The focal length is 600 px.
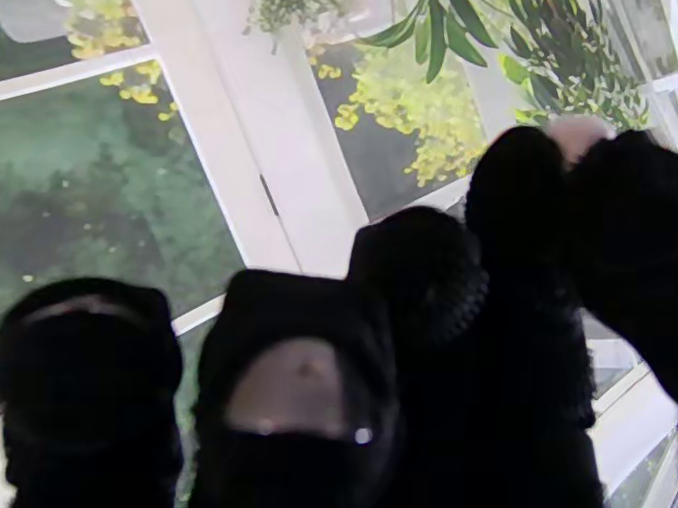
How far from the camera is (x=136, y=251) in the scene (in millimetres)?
461

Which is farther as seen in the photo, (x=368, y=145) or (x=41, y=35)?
(x=368, y=145)

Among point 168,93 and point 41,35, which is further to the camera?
point 168,93

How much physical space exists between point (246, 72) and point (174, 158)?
0.103 m

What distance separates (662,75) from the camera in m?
0.937

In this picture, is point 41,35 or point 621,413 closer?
point 41,35

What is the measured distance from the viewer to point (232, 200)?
1.674ft

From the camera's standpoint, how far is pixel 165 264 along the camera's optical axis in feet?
1.559

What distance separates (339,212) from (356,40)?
17.1 cm

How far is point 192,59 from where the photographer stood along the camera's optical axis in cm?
48.9

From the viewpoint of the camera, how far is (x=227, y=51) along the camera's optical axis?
0.506 m

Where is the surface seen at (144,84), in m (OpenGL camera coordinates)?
(-0.155, 0.135, -0.467)

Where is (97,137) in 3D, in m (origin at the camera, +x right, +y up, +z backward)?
(-0.183, 0.089, -0.447)

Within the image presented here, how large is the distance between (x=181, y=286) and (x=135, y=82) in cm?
16.6

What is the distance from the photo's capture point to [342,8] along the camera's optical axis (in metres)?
0.571

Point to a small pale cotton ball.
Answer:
(578,136)

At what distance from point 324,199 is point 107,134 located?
203 mm

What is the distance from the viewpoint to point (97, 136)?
447 mm
